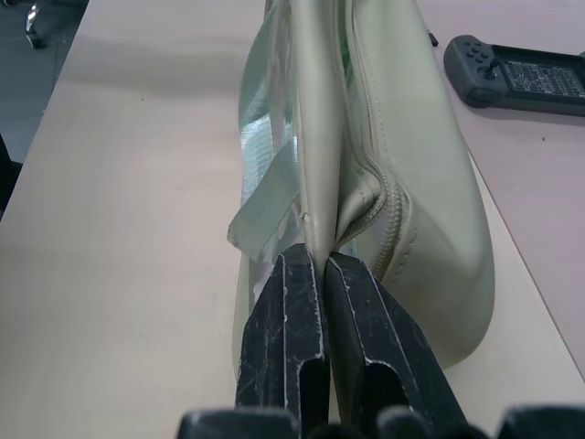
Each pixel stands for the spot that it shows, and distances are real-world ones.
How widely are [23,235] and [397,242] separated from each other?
0.247 meters

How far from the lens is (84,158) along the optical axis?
278 millimetres

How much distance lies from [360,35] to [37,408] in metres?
0.237

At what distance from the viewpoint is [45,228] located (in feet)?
0.793

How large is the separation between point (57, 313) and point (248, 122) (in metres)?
0.163

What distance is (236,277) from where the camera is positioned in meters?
0.244

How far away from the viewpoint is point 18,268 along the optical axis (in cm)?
22.4

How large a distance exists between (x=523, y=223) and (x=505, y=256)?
45mm

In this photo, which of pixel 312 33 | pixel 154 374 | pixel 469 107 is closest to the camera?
pixel 312 33

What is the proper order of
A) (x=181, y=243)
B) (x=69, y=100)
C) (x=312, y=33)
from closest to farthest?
(x=312, y=33), (x=181, y=243), (x=69, y=100)

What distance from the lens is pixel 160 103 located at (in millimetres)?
325

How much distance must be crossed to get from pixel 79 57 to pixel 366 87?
1.080 ft

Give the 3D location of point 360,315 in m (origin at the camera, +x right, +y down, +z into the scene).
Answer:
(0.013, 0.018, 0.066)

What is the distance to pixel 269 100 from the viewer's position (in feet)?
0.701

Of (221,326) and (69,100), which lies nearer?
(221,326)

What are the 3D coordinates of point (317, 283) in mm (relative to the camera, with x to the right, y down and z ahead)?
(6, 13, 74)

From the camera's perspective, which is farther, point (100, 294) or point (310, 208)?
point (100, 294)

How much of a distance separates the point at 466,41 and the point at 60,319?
18.39 inches

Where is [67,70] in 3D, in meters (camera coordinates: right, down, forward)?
(-0.204, -0.137, 0.329)

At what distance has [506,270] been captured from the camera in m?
0.283

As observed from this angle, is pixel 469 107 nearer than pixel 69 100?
No

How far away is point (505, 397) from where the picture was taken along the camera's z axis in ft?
0.747

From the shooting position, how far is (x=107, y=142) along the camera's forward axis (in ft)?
0.953
